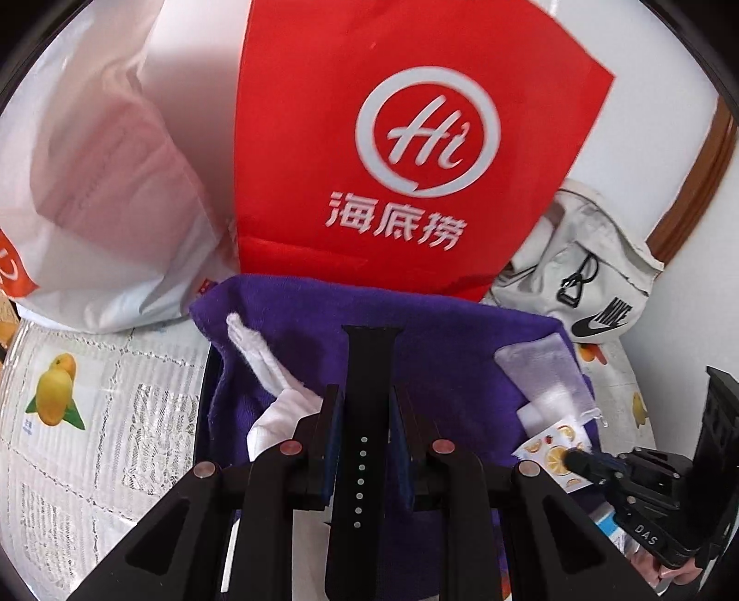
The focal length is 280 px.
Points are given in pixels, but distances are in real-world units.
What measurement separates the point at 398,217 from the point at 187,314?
6.75 inches

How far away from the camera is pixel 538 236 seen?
9.43 inches

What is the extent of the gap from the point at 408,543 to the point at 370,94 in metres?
0.262

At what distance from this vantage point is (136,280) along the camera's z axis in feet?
0.450

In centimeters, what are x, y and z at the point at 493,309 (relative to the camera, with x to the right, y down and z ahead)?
(11.8, -1.0, 24.4)

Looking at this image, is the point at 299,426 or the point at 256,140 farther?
the point at 256,140

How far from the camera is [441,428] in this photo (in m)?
0.197

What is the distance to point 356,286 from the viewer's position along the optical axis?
21.1 centimetres

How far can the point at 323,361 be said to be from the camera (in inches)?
7.94

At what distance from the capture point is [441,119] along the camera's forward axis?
0.407 feet

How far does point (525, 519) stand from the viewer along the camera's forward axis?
1.94 inches

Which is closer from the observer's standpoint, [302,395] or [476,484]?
[476,484]

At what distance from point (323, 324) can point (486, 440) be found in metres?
0.158

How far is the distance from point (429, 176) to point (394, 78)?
6.6 cm

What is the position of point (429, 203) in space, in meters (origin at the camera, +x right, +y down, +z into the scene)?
(0.042, -0.076, 0.171)

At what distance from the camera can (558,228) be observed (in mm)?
218

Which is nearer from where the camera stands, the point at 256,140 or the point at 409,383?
the point at 256,140

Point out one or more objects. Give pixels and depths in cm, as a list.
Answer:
- white glove (276, 406): 13.7 cm
- packet (549, 446): 17.6 cm
- black watch strap (369, 364): 13.2 cm
- purple towel (439, 333): 24.0 cm
